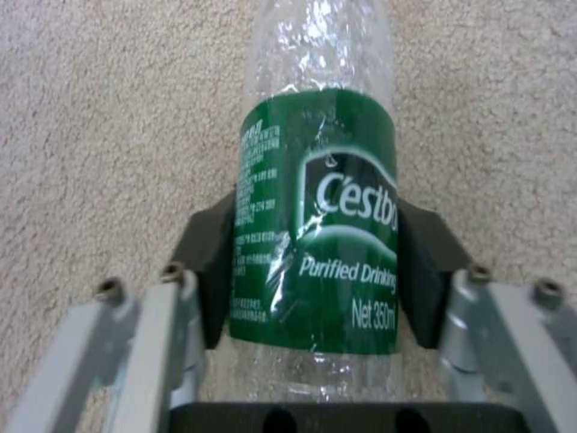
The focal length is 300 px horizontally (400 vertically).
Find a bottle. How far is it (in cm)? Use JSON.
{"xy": [315, 304], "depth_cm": 8.4}
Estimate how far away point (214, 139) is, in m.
0.163
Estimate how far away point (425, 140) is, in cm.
13.8
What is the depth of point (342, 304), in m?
0.084
